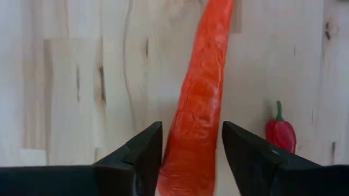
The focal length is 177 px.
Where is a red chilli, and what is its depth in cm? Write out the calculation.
Pixel: (281, 133)
Endpoints: (266, 136), (290, 124)
Apparent size = sqrt((290 - 266)^2 + (136 - 124)^2) = 27 px
Physical size: about 1.6 cm
Distance = focal length * physical size / apparent size = 177 * 1.6 / 27 = 10.5 cm
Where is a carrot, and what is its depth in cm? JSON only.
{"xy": [199, 103], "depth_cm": 9.1}
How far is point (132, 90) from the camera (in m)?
0.13
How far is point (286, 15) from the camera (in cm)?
11.1
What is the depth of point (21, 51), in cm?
14.3
